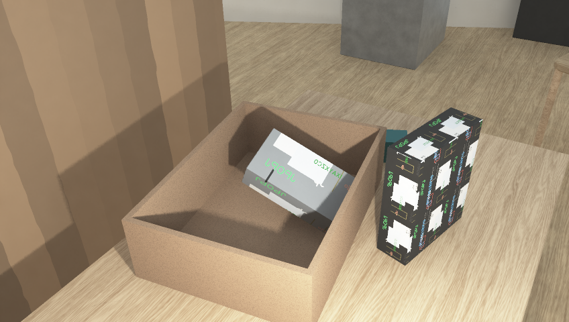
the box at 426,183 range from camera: 77.1 cm
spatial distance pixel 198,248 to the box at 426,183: 34.5 cm
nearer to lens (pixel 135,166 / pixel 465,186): Pixel 465,186
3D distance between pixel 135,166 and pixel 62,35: 38.1 cm
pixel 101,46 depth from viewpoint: 109.2 cm
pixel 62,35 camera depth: 100.4 cm
